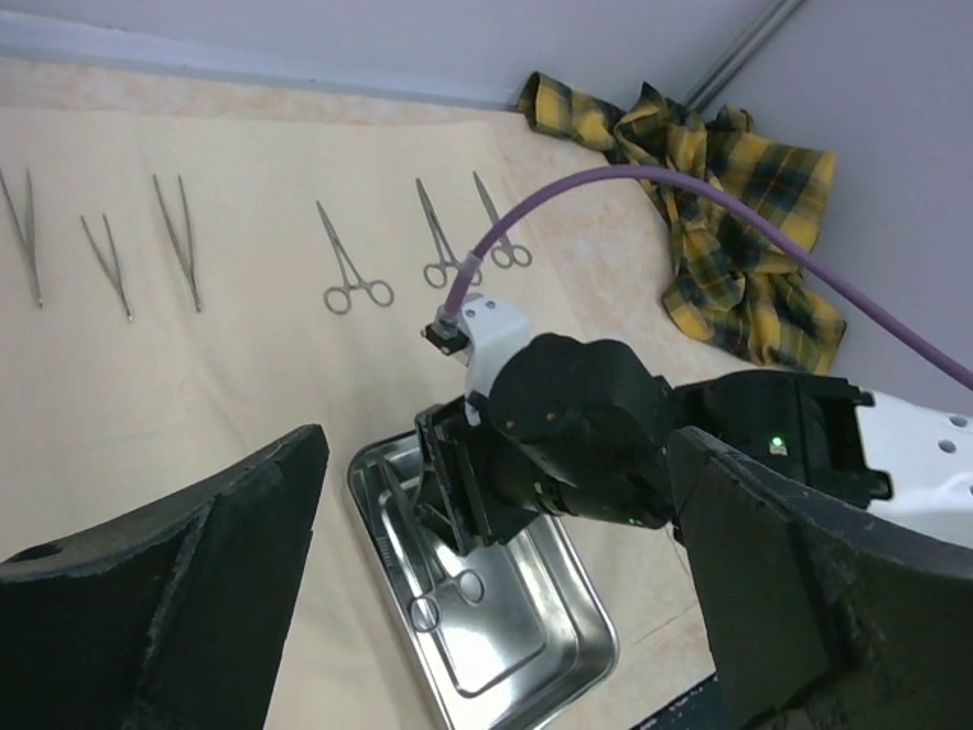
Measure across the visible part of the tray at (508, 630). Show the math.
Actual size: about 15.5 cm
Opposite edges: (393, 613), (566, 536)
Size in pixels = sqrt((566 - 393)^2 + (613 - 536)^2) = 189 px
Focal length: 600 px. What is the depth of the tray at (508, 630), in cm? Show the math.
Depth = focal length * actual size / size in pixels = 600 * 15.5 / 189 = 49.2 cm
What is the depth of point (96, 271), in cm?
46.4
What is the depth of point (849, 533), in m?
0.081
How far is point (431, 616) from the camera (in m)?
0.464
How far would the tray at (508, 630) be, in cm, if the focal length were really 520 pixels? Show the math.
Depth = focal length * actual size / size in pixels = 520 * 15.5 / 189 = 42.6 cm
